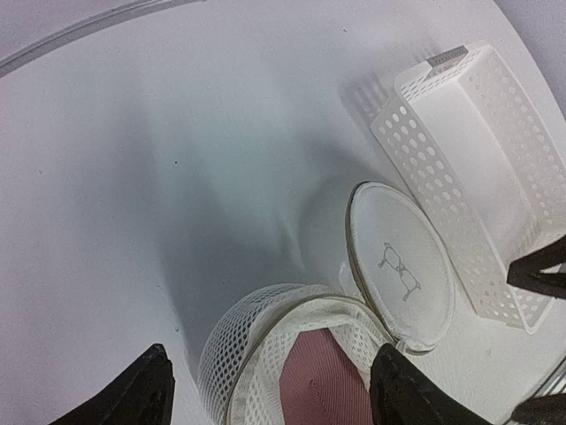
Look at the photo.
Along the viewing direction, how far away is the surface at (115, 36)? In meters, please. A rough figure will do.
0.30m
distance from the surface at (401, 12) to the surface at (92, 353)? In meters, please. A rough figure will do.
0.59m
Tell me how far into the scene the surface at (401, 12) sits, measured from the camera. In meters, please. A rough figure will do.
0.37m
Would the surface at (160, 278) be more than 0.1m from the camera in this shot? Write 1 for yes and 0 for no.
1
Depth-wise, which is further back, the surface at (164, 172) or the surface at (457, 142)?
the surface at (457, 142)
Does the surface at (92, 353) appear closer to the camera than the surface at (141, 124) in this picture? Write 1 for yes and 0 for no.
1
